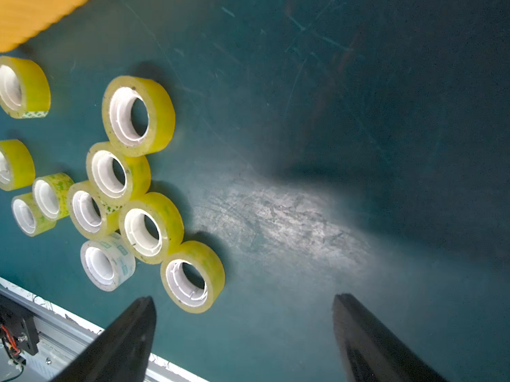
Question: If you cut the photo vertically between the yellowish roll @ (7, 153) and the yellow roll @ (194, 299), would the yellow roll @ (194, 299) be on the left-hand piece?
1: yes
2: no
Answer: 2

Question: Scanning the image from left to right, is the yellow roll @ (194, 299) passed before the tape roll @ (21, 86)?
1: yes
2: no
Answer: 2

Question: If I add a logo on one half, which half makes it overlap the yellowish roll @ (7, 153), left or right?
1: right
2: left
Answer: 2

